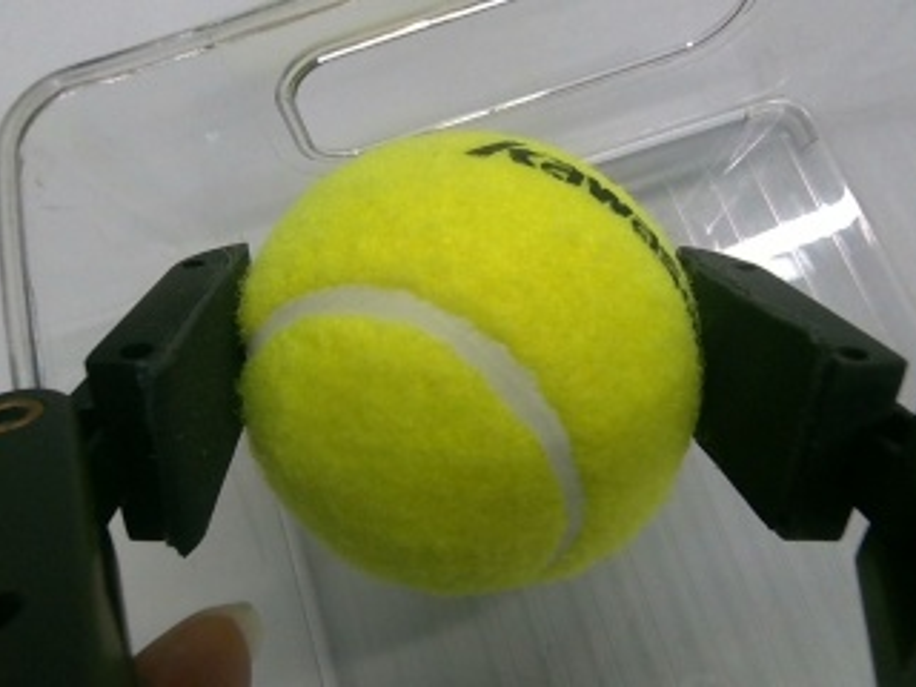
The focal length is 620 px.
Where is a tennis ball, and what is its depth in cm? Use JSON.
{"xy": [468, 385], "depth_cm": 7.7}
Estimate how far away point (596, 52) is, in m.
0.16
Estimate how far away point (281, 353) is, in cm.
8.7
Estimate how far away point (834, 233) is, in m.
0.14
